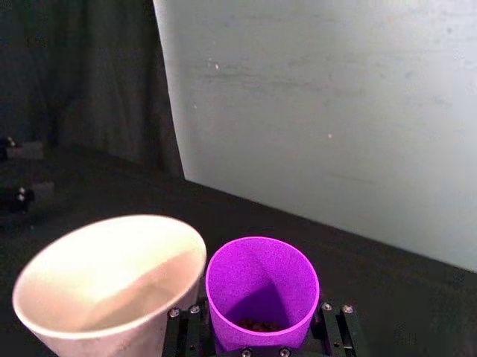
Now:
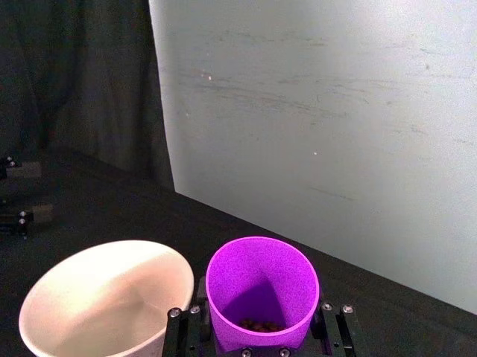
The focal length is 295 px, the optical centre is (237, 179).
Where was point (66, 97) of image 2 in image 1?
[73, 94]
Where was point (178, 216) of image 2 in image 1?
[189, 201]
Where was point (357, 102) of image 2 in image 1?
[373, 77]
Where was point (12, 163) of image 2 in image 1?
[12, 143]
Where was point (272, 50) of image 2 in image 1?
[280, 31]
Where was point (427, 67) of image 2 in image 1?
[449, 31]
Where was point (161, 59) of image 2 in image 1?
[167, 51]
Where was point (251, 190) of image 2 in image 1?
[264, 180]
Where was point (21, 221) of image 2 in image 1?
[20, 197]
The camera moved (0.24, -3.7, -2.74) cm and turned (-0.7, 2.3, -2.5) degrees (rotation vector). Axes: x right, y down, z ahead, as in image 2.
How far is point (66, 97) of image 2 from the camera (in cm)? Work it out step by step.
Same point in image 1: (73, 94)
Lens distortion: small
Corrected for the turn = (73, 94) rotated by (0.7, -2.3, 2.5) degrees = (61, 80)
Parallax in y = 80 − 97 = -17 px
Pixels from centre = 80 − 179 = -99 px
Depth = (focal length × move down − pixels from centre × move ahead) ÷ parallax = (295 × (-3.7) − (-99) × (-2.74)) ÷ (-17) = (-1091.5 − 271.26) ÷ (-17) = -1362.76 ÷ (-17) = 80.2 cm
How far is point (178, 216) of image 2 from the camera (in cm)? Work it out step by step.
Same point in image 1: (189, 201)
Lens distortion: small
Corrected for the turn = (189, 201) rotated by (0.7, -2.3, 2.5) degrees = (176, 195)
Parallax in y = 195 − 216 = -21 px
Pixels from centre = 195 − 179 = 16 px
Depth = (focal length × move down − pixels from centre × move ahead) ÷ parallax = (295 × (-3.7) − 16 × (-2.74)) ÷ (-21) = (-1091.5 − (-43.84)) ÷ (-21) = -1047.66 ÷ (-21) = 49.9 cm
